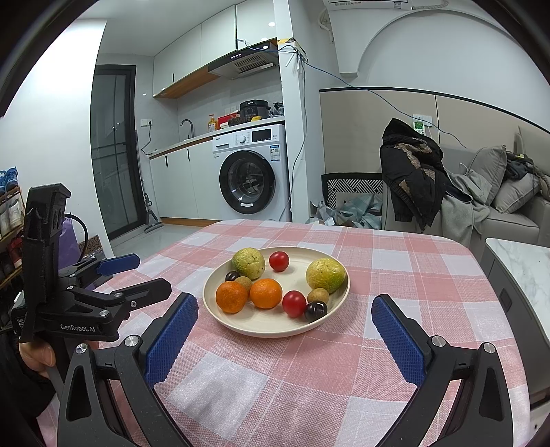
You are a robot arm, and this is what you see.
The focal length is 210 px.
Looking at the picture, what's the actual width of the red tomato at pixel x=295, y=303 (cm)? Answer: 2.8cm
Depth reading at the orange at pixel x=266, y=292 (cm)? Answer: 25.8cm
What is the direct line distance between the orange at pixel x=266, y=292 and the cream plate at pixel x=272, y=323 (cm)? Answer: 4.0cm
